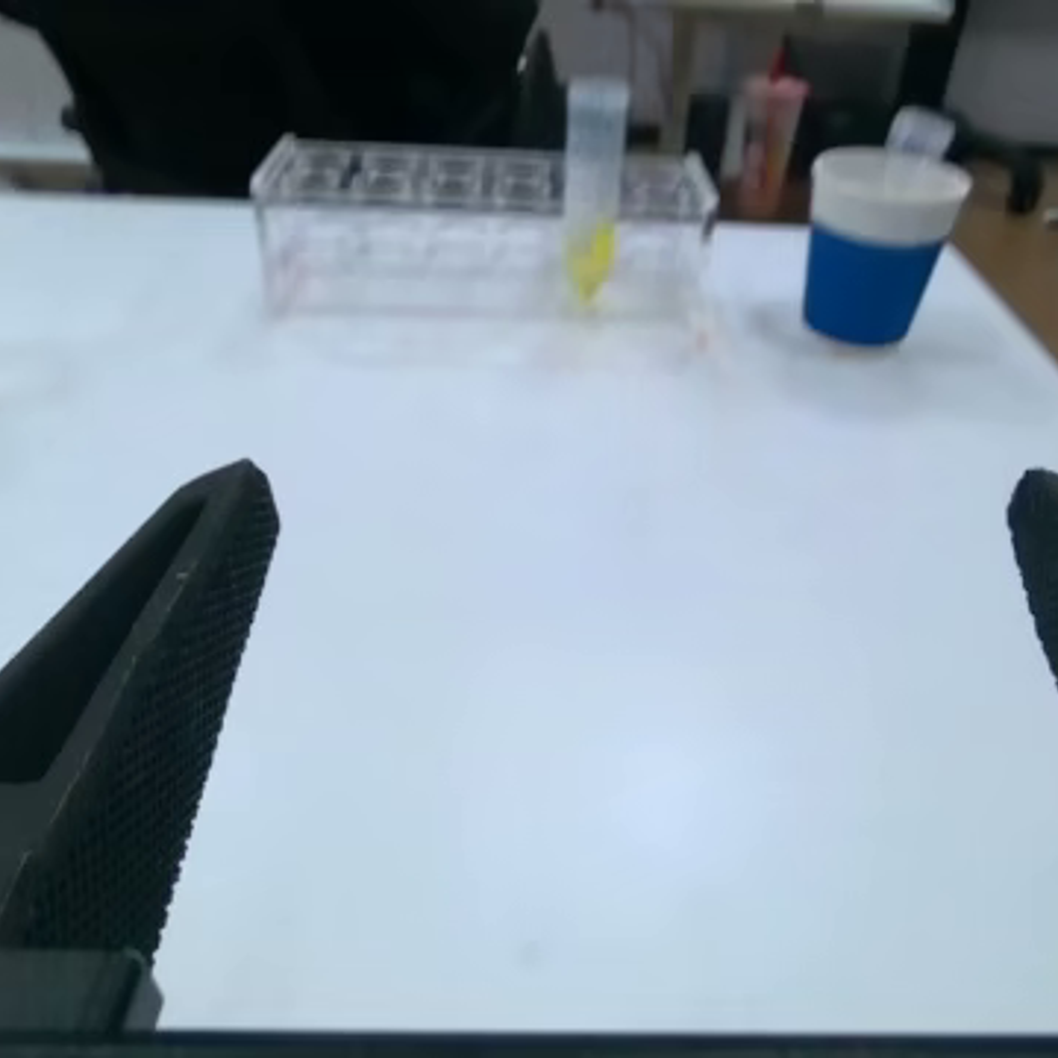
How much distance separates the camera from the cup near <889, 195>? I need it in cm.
46 centimetres
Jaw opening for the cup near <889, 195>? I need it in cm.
6 centimetres
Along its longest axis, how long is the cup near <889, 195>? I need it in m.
0.10 metres
